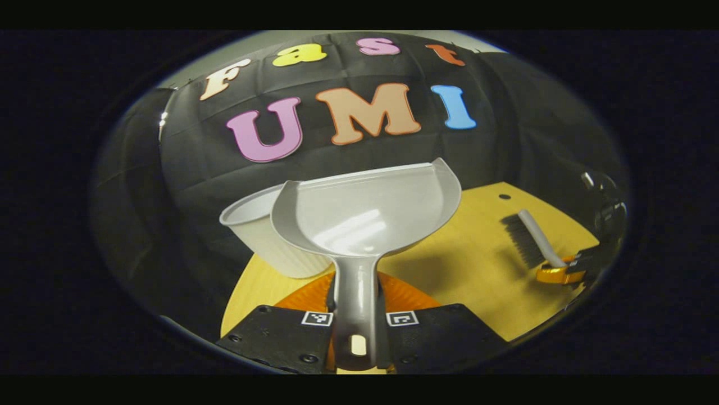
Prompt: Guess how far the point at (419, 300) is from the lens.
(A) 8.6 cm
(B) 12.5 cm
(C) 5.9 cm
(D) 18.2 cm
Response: (A)

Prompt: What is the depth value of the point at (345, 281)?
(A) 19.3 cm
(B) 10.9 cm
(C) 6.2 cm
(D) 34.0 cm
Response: (B)

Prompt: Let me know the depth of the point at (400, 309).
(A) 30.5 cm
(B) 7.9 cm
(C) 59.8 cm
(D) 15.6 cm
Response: (B)

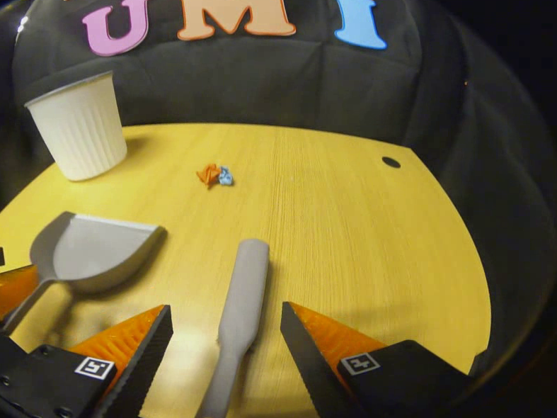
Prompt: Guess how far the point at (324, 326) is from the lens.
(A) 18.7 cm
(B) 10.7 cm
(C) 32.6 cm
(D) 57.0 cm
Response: (B)

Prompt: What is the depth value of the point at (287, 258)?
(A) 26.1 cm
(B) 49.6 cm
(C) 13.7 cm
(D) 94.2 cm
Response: (A)

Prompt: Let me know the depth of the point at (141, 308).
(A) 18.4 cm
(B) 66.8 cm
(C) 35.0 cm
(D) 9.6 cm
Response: (A)

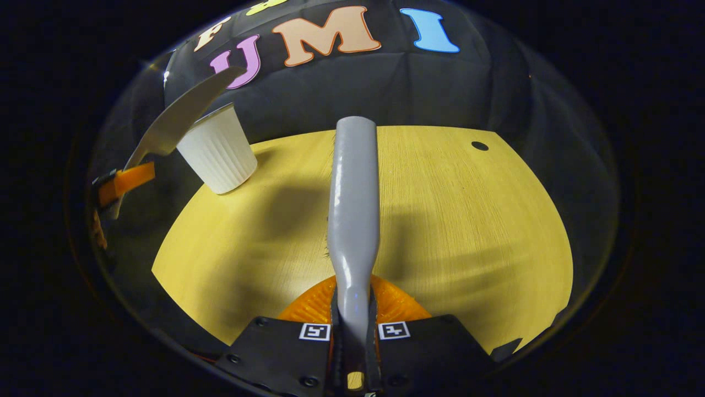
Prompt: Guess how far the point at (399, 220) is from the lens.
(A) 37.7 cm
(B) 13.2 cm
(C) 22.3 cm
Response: (C)

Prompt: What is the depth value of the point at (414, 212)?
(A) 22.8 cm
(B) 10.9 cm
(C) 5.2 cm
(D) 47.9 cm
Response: (A)

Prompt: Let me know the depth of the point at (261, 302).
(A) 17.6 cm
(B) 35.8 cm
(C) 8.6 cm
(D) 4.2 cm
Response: (A)

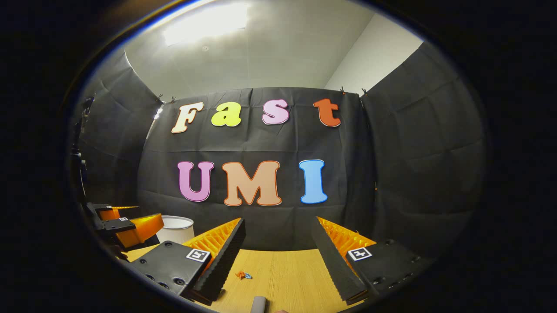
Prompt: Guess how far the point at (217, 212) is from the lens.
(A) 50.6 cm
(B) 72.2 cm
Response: (B)

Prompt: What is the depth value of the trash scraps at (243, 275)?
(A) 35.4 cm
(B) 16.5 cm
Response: (A)

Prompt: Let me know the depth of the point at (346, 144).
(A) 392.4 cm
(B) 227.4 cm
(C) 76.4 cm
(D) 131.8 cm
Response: (C)

